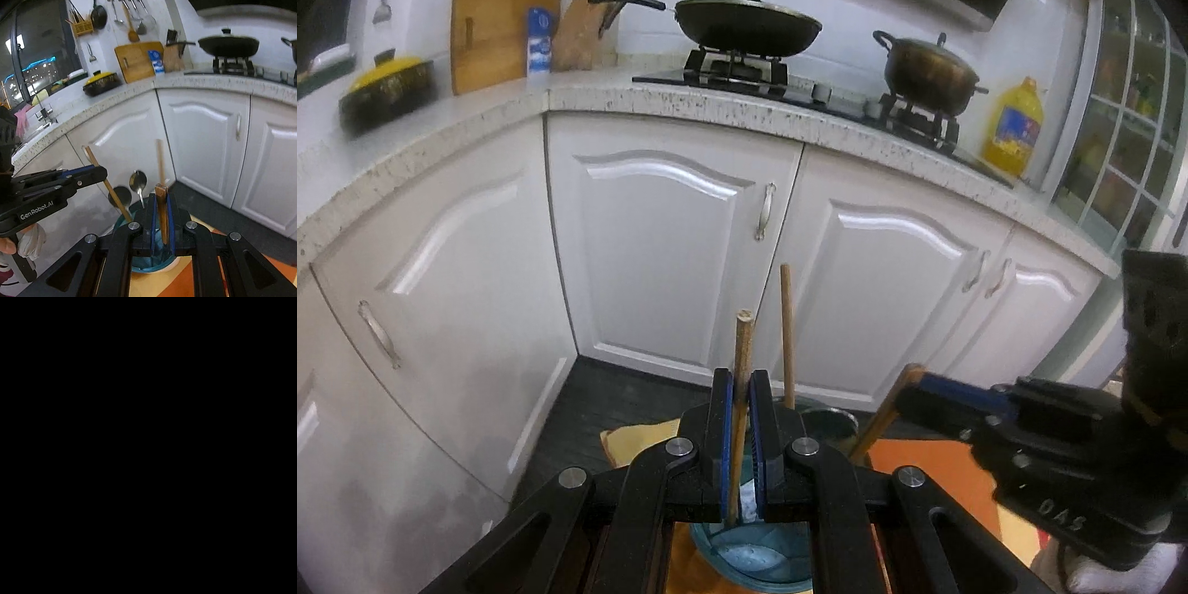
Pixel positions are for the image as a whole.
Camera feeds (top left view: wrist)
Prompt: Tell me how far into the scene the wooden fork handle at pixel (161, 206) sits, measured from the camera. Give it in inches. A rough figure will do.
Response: Roughly 5 inches.

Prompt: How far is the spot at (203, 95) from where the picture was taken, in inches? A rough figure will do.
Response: Roughly 19 inches.

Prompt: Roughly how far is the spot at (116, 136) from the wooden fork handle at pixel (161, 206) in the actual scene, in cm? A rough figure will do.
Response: Roughly 52 centimetres.

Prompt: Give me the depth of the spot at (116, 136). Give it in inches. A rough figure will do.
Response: Roughly 24 inches.

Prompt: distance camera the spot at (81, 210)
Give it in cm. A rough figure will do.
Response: Roughly 58 centimetres.

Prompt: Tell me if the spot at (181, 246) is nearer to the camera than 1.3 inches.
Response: No.

